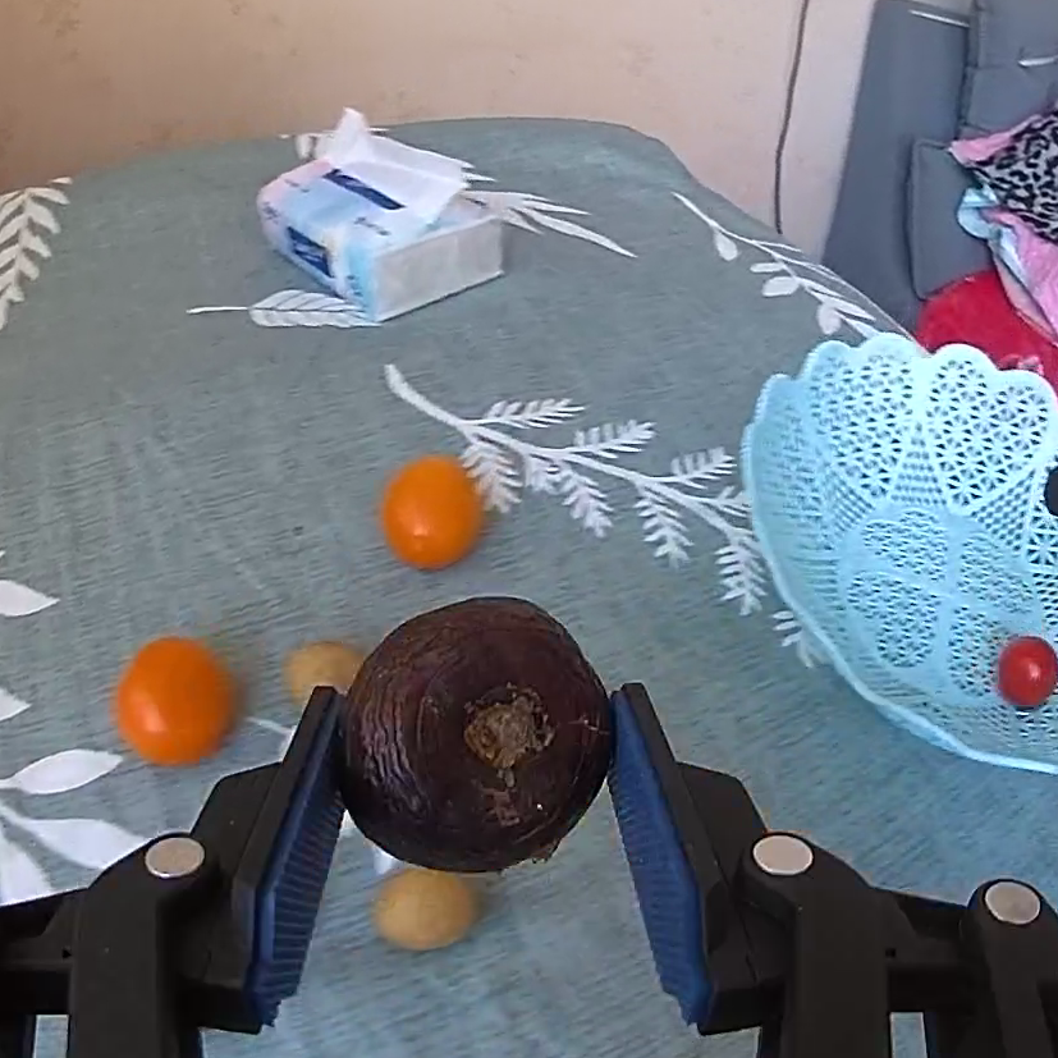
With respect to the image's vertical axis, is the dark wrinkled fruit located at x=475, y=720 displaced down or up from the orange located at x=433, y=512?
down
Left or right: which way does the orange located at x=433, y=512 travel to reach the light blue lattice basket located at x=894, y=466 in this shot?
right
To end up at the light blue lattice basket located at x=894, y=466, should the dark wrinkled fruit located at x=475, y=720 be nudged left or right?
right
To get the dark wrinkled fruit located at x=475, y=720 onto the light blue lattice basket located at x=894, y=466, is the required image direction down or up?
up
